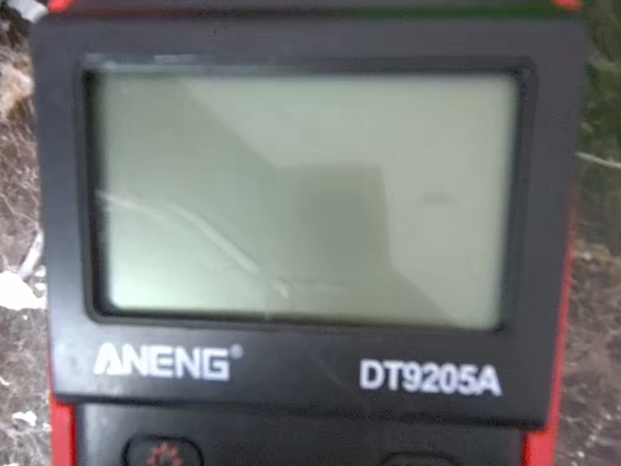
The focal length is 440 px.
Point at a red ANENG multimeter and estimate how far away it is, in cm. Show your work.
Pixel: (309, 119)
Edges: (50, 315), (564, 315)
Span in pixels = 564 - 50 = 514 px
True span ≈ 6.8 cm
Depth = focal length * true span / span in pixels = 440 * 6.8 / 514 = 5.8 cm
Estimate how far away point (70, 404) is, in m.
0.062
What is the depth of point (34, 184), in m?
0.143
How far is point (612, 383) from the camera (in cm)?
13.2
